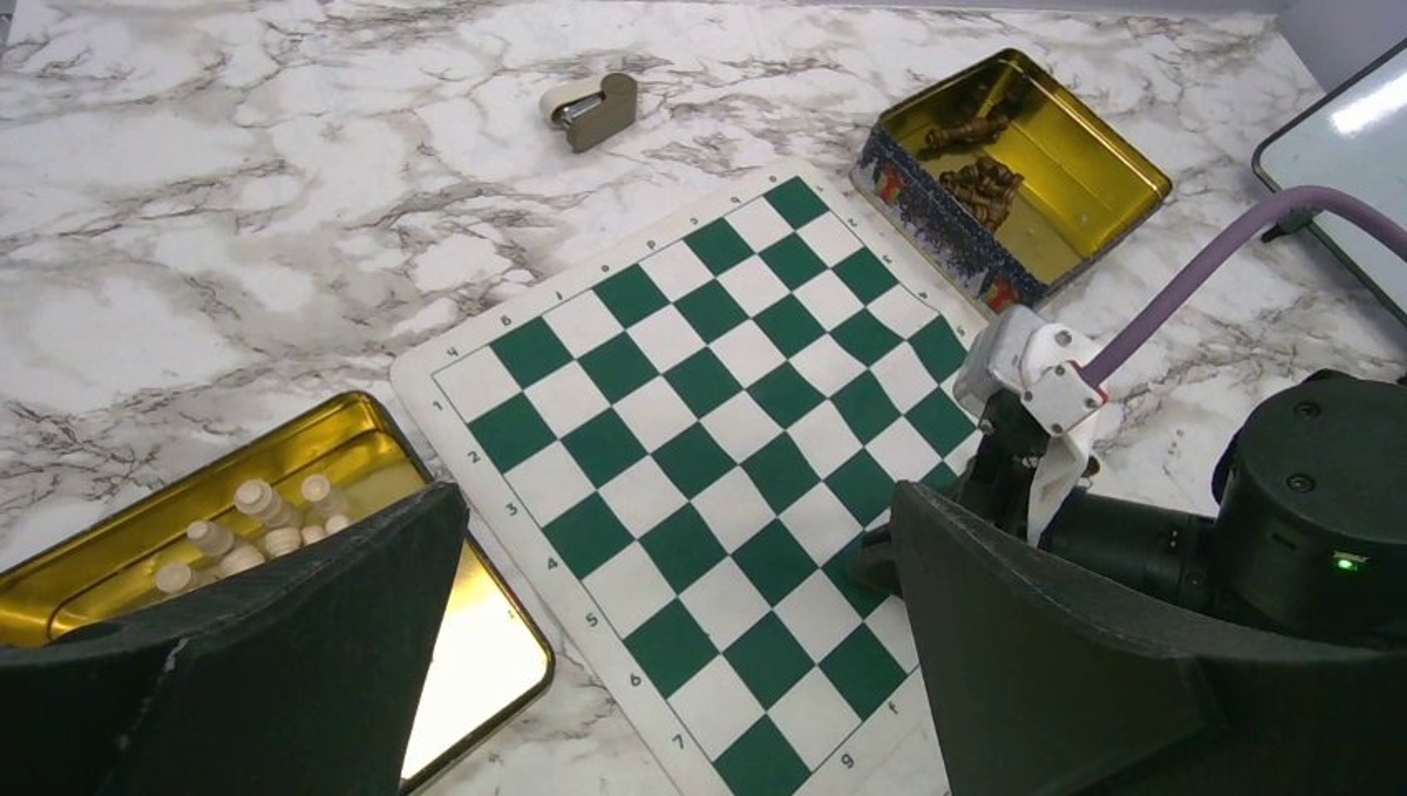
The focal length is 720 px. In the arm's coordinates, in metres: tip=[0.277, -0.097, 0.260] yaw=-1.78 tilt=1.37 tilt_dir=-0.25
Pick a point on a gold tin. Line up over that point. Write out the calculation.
Gold tin: pixel (80, 584)
Going straight down, the gripper lands at: (608, 670)
Error right in the picture ≈ -0.241 m
Error up in the picture ≈ 0.030 m
Picture right, in the arm's axes = (cos(yaw), sin(yaw)) = (cos(-1.78), sin(-1.78)) = (-0.208, -0.978)
Picture up, in the arm's axes = (-sin(yaw), cos(yaw)) = (0.978, -0.208)
Move = error right × picture right + error up × picture up = -0.241 × (-0.208, -0.978) + 0.030 × (0.978, -0.208) = (0.079, 0.229) m
New position = tip + move = (0.277, -0.097) + (0.079, 0.229) = (0.356, 0.132) m
Length of the move = √(0.079² + 0.229²) = 0.242 m
Lined up to begin with (within 0.02 m)? 0.242 ≥ 0.02, so no
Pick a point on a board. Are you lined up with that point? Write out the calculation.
Board: pixel (681, 413)
Going straight down, the gripper lands at: (608, 670)
Error right in the picture ≈ 0.035 m
Error up in the picture ≈ 0.145 m
Picture right, in the arm's axes = (cos(yaw), sin(yaw)) = (cos(-1.78), sin(-1.78)) = (-0.208, -0.978)
Picture up, in the arm's axes = (-sin(yaw), cos(yaw)) = (0.978, -0.208)
Move = error right × picture right + error up × picture up = 0.035 × (-0.208, -0.978) + 0.145 × (0.978, -0.208) = (0.135, -0.064) m
New position = tip + move = (0.277, -0.097) + (0.135, -0.064) = (0.412, -0.161) m
Length of the move = √(0.135² + (-0.064)²) = 0.149 m
Lined up (within 0.02 m)? 0.149 ≥ 0.02, so no
